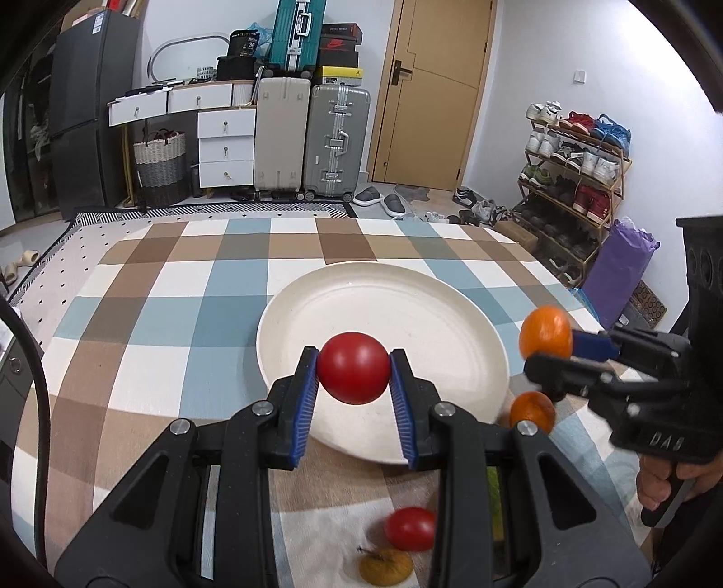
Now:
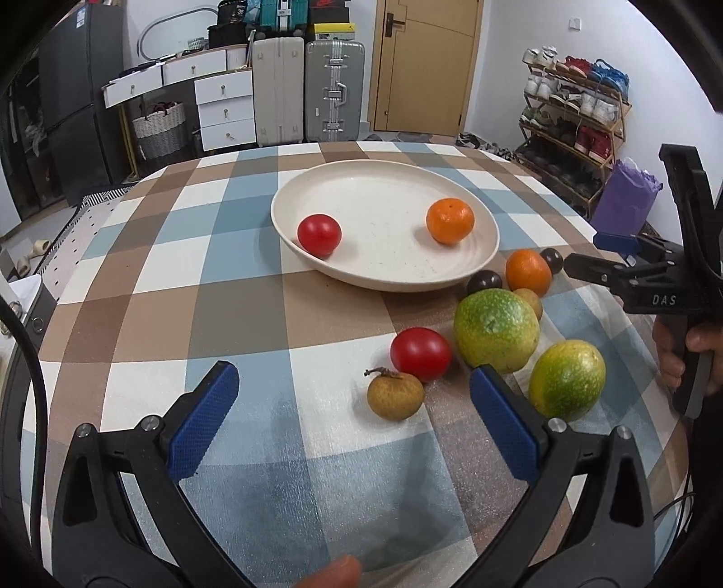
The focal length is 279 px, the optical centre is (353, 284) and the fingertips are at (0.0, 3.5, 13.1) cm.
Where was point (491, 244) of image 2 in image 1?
[500, 379]
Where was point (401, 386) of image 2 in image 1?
[392, 569]
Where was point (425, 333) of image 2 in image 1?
[421, 516]
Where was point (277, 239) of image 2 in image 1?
[260, 379]
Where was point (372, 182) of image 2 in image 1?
[372, 288]
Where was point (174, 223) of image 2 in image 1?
[151, 317]
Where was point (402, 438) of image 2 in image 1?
out of view
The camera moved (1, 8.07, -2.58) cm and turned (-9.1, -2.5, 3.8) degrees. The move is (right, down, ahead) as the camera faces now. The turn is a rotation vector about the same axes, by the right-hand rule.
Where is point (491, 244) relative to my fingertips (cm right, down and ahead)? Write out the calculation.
Same point in image 1: (500, 379)
Lens distortion: too large to triangulate
Depth: about 22.9 cm
Right of the camera: about 12.5 cm
Down from the camera: about -3.6 cm
From the fingertips = (right, down, depth) - fingertips = (12.5, -3.6, 22.9) - (0.0, 3.5, 13.1) = (12.5, -7.1, 9.8) cm
Between the fingers? no
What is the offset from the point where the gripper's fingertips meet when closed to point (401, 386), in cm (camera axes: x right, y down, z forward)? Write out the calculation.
Same point in image 1: (392, 569)
Lens distortion: too large to triangulate
Depth: about 13.3 cm
Right of the camera: about 2.4 cm
Down from the camera: about 5.2 cm
From the fingertips = (right, down, depth) - fingertips = (2.4, 5.2, 13.3) - (0.0, 3.5, 13.1) = (2.4, 1.7, 0.2) cm
Between the fingers? maybe
